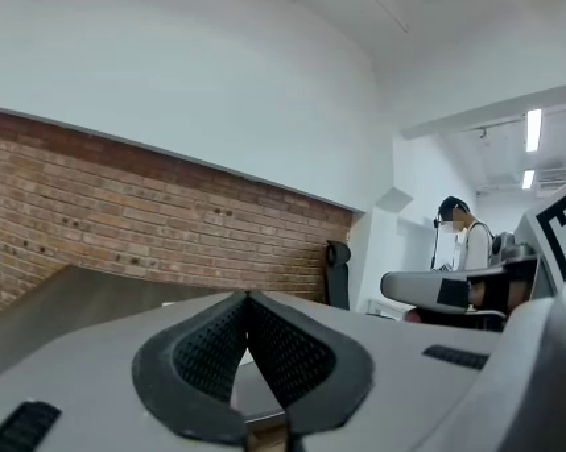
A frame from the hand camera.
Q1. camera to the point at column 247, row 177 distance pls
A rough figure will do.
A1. Maybe 1073 millimeters.

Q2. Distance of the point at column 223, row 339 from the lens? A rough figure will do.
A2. 92 millimeters or so.

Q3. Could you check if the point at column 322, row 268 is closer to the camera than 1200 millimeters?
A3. No.

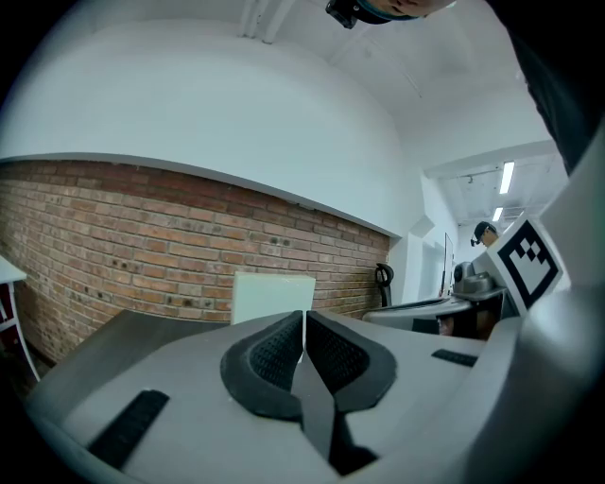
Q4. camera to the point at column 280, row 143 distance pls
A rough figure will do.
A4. Maybe 623 millimeters.

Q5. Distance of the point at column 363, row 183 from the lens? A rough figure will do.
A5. 916 millimeters or so.

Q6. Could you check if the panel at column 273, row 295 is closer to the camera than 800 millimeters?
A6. Yes.

